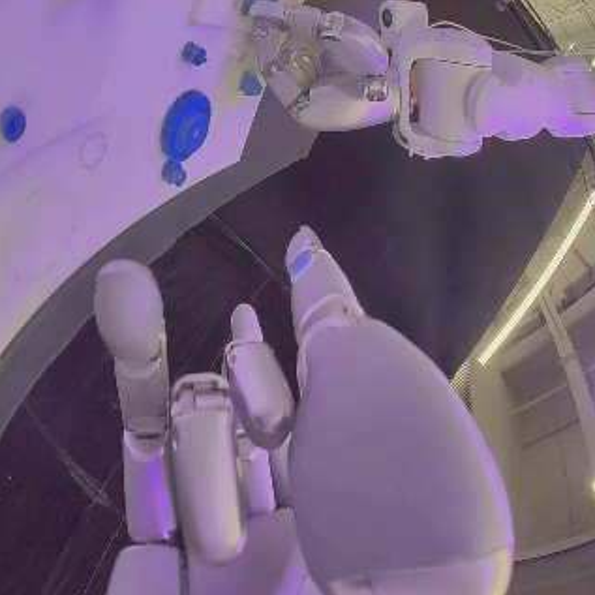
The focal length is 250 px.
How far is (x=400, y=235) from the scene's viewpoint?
0.976 metres

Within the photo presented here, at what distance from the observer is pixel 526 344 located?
207.1 centimetres

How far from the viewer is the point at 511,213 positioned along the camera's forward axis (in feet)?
2.818

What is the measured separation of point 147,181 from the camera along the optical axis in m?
0.225

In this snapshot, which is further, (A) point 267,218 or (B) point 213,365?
(A) point 267,218

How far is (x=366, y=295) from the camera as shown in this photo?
1.062 meters

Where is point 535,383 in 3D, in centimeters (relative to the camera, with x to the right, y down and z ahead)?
(237.1, 57.5, 174.6)

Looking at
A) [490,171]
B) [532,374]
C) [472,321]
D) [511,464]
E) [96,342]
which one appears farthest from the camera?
[532,374]

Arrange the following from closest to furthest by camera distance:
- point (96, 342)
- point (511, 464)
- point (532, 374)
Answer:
point (96, 342), point (511, 464), point (532, 374)

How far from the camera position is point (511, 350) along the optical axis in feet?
7.200

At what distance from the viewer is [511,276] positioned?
3.060ft

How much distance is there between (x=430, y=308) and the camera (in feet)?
3.420

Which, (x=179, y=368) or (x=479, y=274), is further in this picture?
(x=479, y=274)

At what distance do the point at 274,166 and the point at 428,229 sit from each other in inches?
27.31

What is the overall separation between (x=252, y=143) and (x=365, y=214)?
2.198 feet

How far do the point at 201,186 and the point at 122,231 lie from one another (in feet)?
0.444

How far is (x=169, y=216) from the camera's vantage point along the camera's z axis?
30.4cm

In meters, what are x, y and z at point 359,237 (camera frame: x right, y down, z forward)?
(0.246, -0.198, 1.000)

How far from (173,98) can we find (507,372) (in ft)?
10.203

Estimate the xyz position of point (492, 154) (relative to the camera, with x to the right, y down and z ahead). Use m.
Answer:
(0.769, -0.507, 0.801)

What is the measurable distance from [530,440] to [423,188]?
2212mm

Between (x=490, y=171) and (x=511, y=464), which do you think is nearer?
(x=490, y=171)

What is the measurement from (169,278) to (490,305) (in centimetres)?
134.3
